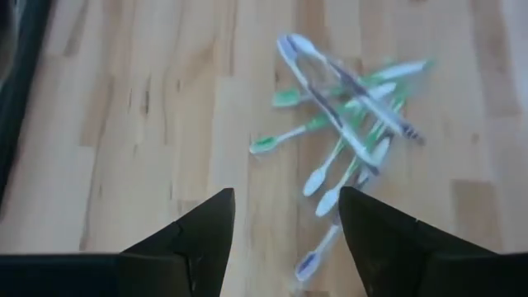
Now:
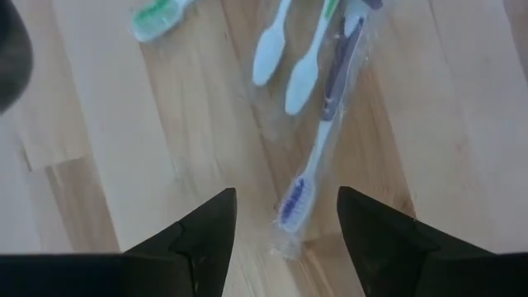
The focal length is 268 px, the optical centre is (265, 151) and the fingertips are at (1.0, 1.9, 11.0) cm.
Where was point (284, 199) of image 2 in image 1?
[301, 262]
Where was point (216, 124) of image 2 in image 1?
[276, 208]
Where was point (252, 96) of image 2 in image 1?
[300, 200]
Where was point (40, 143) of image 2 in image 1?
[180, 186]
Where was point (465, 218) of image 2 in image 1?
out of view
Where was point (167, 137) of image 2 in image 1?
[247, 206]
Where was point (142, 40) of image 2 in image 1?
[252, 152]
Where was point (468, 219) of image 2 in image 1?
out of view
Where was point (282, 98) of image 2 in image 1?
[315, 206]
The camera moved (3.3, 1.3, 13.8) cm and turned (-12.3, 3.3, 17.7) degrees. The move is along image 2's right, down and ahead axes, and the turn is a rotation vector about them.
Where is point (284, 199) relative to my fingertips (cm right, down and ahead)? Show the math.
Same point in image 1: (301, 262)
Lens distortion: small
Corrected for the turn = (301, 262) rotated by (12.3, -3.3, -17.7) degrees = (305, 187)
Disparity in x = 305 - 284 = 21 px
Pixels from centre = 305 - 265 = 40 px
Depth = (focal length * move right - pixels from centre * move ahead) / disparity = (268 * 3.3 - 40 * 13.8) / 21 = (884.4 - 552) / 21 = 332.4 / 21 = 15.8 cm
Right of the camera = (x - centre x) * depth / focal length = (284 - 265) * 15.8 / 268 = 1.1 cm
Down from the camera = (y - centre y) * depth / focal length = (199 - 151) * 15.8 / 268 = 2.8 cm
Offset = (right, down, depth) - fingertips = (1.1, 2.8, 15.8) - (1.0, 1.9, 11.0) = (0.1, 0.9, 4.8) cm
Between the fingers? no
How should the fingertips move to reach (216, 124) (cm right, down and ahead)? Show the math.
Same point in image 1: (276, 208)
Lens distortion: small
Corrected for the turn = (276, 208) rotated by (12.3, -3.3, -17.7) degrees = (268, 147)
Disparity in x = 268 - 216 = 52 px
Pixels from centre = 268 - 265 = 3 px
Depth = (focal length * move right - pixels from centre * move ahead) / disparity = (268 * 3.3 - 3 * 13.8) / 52 = (884.4 - 41.4) / 52 = 843 / 52 = 16.2 cm
Right of the camera = (x - centre x) * depth / focal length = (216 - 265) * 16.2 / 268 = -3.0 cm
Down from the camera = (y - centre y) * depth / focal length = (124 - 151) * 16.2 / 268 = -1.6 cm
Offset = (right, down, depth) - fingertips = (-3.0, -1.6, 16.2) - (1.0, 1.9, 11.0) = (-4.0, -3.5, 5.2) cm
Between the fingers? no
